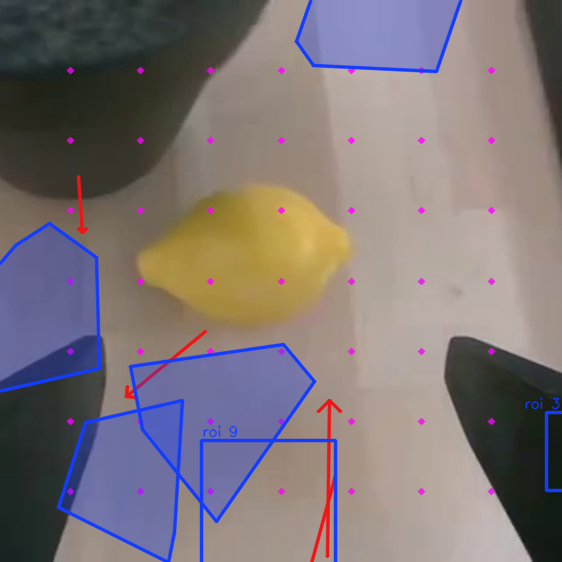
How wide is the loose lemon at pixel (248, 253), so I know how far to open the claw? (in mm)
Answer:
47
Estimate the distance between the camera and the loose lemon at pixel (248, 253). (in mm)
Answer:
150
